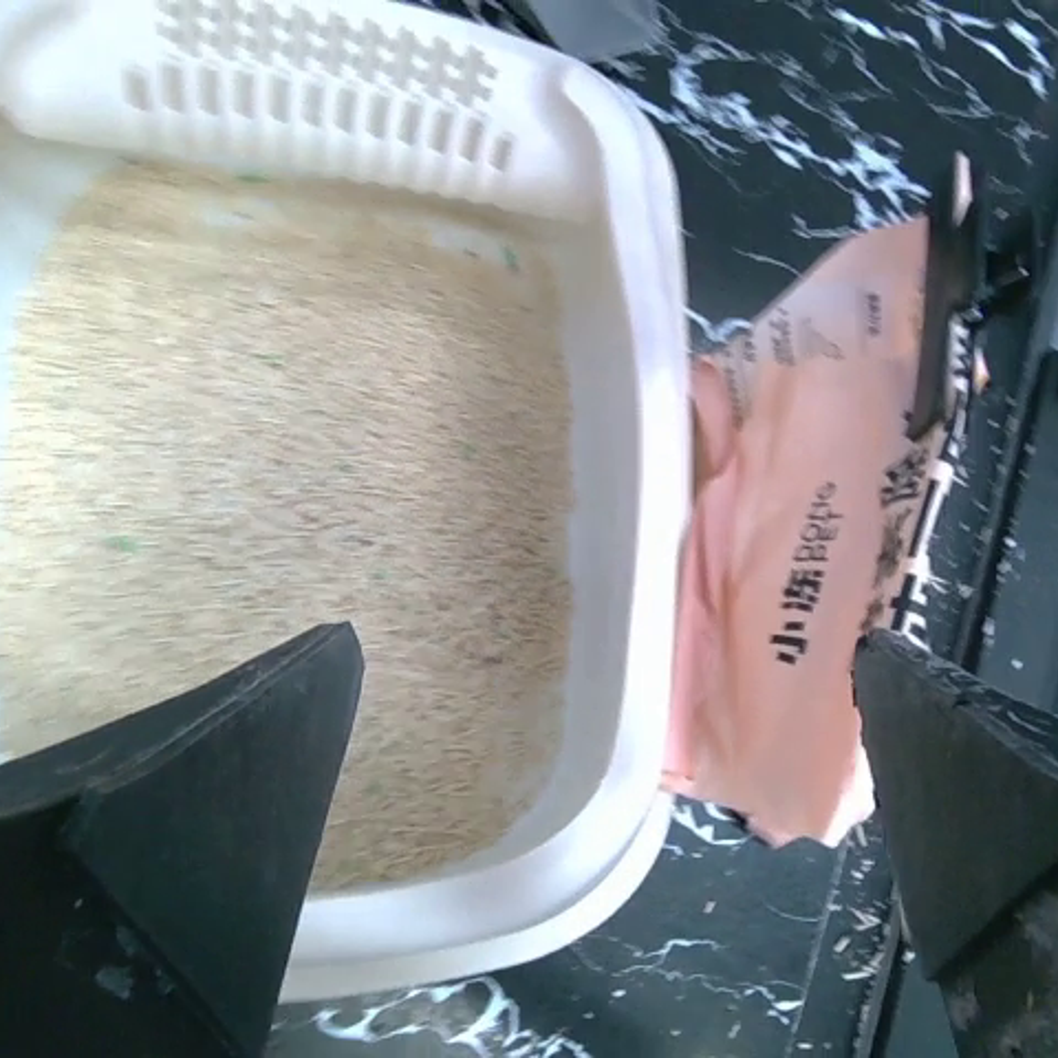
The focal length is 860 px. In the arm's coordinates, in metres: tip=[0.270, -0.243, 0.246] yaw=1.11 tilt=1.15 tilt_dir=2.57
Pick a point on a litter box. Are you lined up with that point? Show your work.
Litter box: at (27, 98)
Going straight down, the gripper lands at: (477, 724)
Gap right in the image: about -0.174 m
Gap up in the image: about 0.202 m
Image right, in the arm's axes = (cos(yaw), sin(yaw)) = (cos(1.11), sin(1.11)) = (0.445, 0.896)
Image up, in the arm's axes = (-sin(yaw), cos(yaw)) = (-0.896, 0.445)
Move = gap right * image right + gap up * image up = -0.174 * (0.445, 0.896) + 0.202 * (-0.896, 0.445) = (-0.258, -0.066) m
Target = tip + move = (0.270, -0.243) + (-0.258, -0.066) = (0.012, -0.309) m
Length of the move = sqrt((-0.258)^2 + (-0.066)^2) = 0.266 m
Lined up (within 0.02 m)? 0.266 >= 0.02, so no
